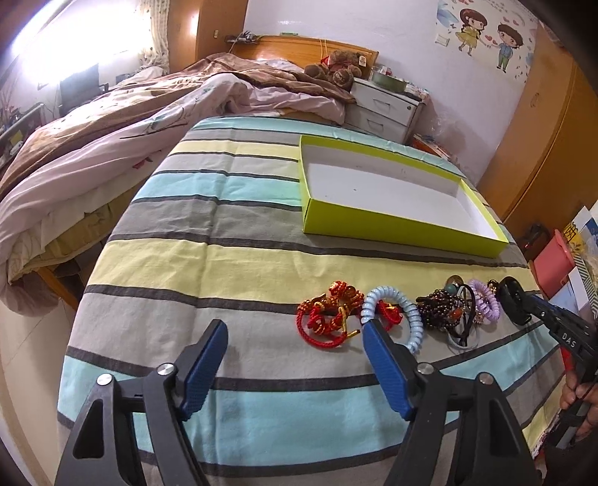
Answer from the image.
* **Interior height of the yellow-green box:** 0.030 m
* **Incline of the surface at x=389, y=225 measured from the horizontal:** 86 degrees
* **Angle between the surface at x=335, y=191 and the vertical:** 87 degrees
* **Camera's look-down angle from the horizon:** 45 degrees
